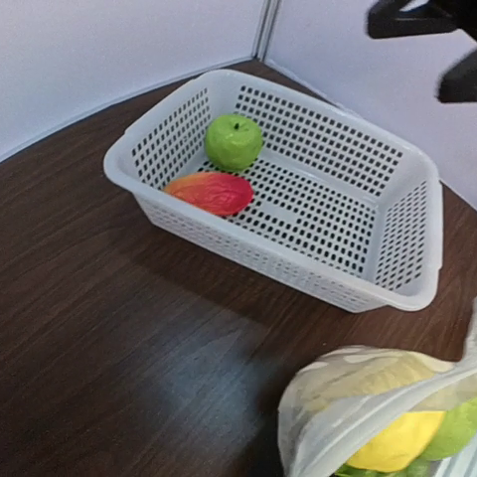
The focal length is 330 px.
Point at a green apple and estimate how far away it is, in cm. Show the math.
Position in the image: (234, 141)
Edge pixels: (207, 132), (259, 153)
Apparent size = sqrt((259 - 207)^2 + (153 - 132)^2) = 56 px
True size ≈ 7.2 cm
Depth = focal length * true size / apparent size = 330 * 7.2 / 56 = 42.4 cm
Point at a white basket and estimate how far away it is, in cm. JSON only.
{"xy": [342, 223], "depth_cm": 45.0}
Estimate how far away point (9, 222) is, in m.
0.324
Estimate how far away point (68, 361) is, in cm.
26.6
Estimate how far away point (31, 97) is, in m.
0.379
